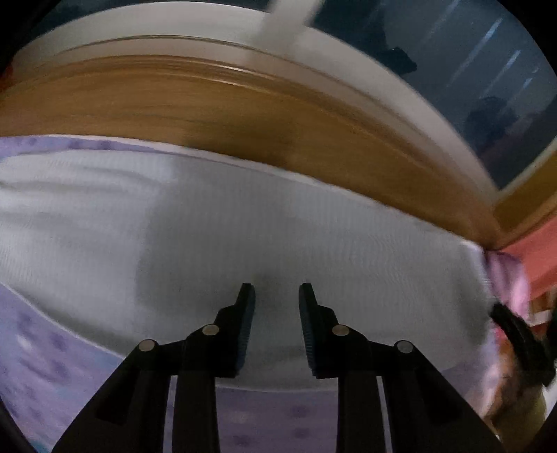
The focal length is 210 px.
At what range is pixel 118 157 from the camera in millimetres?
128

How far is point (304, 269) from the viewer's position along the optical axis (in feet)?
0.492

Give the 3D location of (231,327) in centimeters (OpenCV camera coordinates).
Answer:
(-2.0, 3.9, 8.1)

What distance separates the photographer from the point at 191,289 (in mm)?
115

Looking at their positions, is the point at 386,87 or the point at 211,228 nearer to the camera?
the point at 211,228

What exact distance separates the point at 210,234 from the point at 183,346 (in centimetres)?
8.0

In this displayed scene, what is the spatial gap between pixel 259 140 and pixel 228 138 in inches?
1.01

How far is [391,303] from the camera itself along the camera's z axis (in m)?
0.167

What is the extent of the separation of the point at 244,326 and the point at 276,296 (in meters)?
0.051

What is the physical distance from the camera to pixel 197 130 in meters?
0.150

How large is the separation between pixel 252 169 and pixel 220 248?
0.076 m

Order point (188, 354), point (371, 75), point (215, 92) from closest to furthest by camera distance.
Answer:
1. point (188, 354)
2. point (215, 92)
3. point (371, 75)

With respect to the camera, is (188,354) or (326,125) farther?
(326,125)

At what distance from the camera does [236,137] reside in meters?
0.160

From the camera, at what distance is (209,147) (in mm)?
165

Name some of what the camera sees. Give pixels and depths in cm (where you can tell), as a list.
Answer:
- purple dotted bedsheet (45, 355)
- wooden headboard (244, 115): 14.4 cm

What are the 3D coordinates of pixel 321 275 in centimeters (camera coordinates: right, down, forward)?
(3.0, 3.1, 15.3)

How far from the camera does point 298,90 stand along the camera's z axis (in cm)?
13.3
